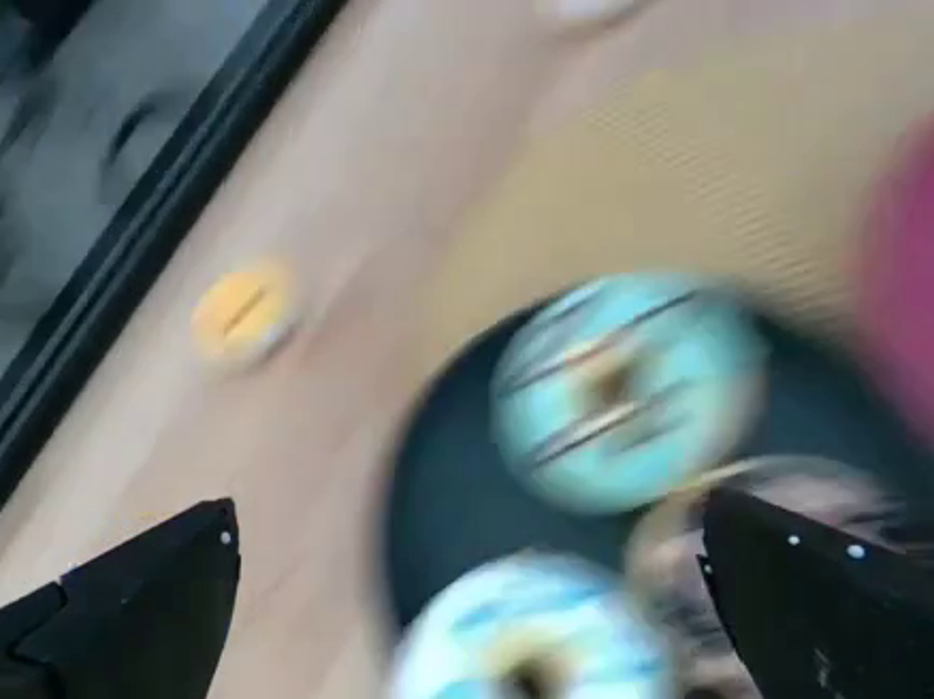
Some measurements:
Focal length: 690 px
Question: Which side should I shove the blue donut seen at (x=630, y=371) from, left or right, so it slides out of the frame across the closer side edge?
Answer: left

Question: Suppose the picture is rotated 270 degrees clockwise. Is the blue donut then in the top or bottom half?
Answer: top

